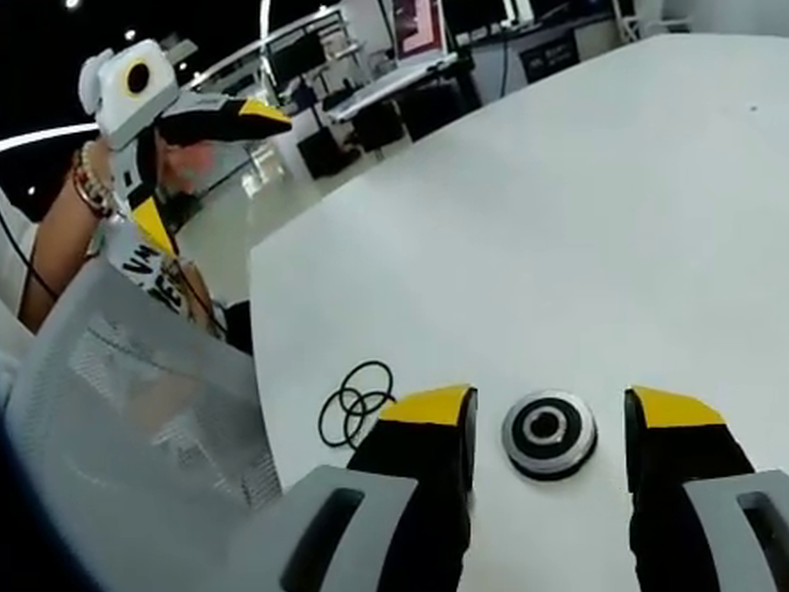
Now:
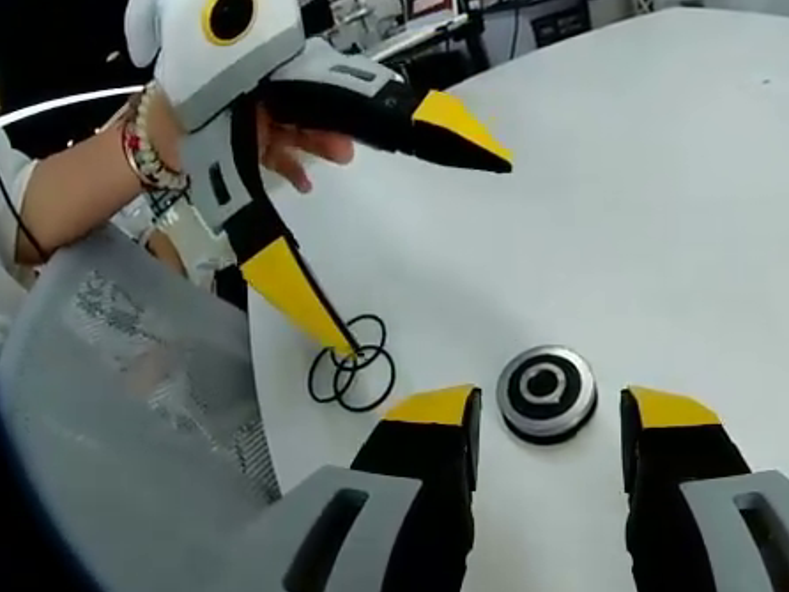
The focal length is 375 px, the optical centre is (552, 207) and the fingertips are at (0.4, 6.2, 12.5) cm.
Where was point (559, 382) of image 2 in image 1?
[561, 423]
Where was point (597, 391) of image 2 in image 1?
[596, 427]
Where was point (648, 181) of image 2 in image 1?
[640, 216]
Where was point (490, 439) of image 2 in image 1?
[496, 475]
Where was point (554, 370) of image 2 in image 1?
[555, 412]
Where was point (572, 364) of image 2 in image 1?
[572, 406]
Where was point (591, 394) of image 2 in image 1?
[592, 432]
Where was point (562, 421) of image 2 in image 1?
[565, 459]
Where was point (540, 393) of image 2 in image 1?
[542, 434]
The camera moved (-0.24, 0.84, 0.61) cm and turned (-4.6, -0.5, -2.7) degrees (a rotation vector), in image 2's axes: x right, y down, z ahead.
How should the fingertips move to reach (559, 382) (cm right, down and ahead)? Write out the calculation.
In image 1: (561, 423)
Lens distortion: too large to triangulate
Depth by eye: about 14.0 cm
Right of the camera: about 0.3 cm
Down from the camera: about 7.1 cm
From the fingertips = (right, down, depth) - fingertips = (0.3, 7.1, 14.0) - (0.4, 6.2, 12.5) = (-0.1, 0.9, 1.5) cm
Between the fingers? maybe
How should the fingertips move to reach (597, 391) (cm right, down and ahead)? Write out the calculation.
In image 1: (596, 427)
Lens distortion: too large to triangulate
Depth by eye: about 14.7 cm
Right of the camera: about 1.9 cm
Down from the camera: about 7.9 cm
From the fingertips = (right, down, depth) - fingertips = (1.9, 7.9, 14.7) - (0.4, 6.2, 12.5) = (1.5, 1.7, 2.2) cm
Between the fingers? no
